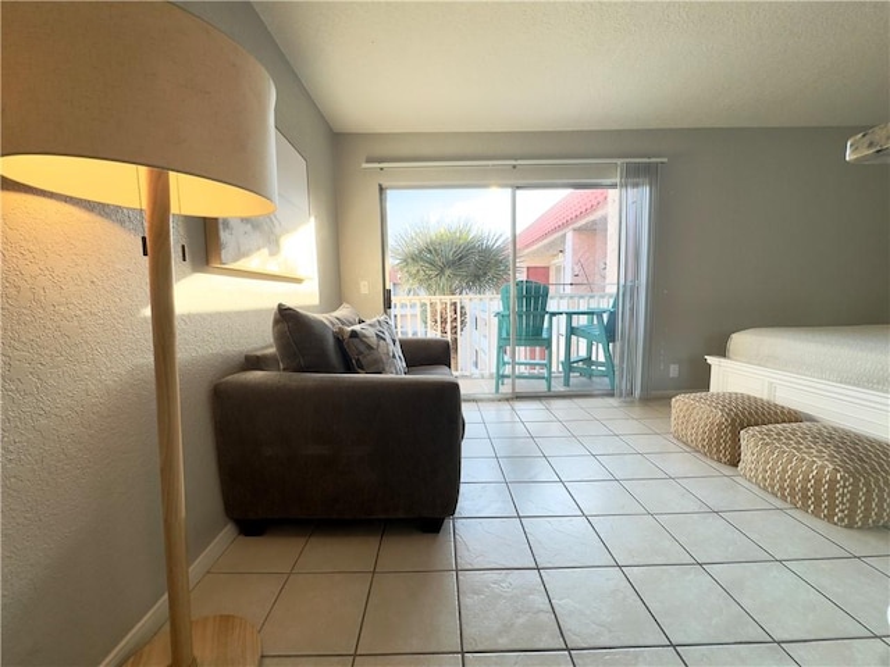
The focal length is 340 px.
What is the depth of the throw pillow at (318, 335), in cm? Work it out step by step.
Opposite edges: (272, 321), (361, 321)
Real span ≈ 34.8 cm
Span in pixels = 361 − 272 = 89 px
Depth = focal length × real span / span in pixels = 340 × 34.8 / 89 = 132.9 cm
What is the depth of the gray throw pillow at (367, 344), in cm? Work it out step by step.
Opposite edges: (381, 315), (397, 375)
Real span ≈ 28.2 cm
Span in pixels = √((397 − 381)² + (375 − 315)²) = 62 px
Depth = focal length × real span / span in pixels = 340 × 28.2 / 62 = 154.6 cm
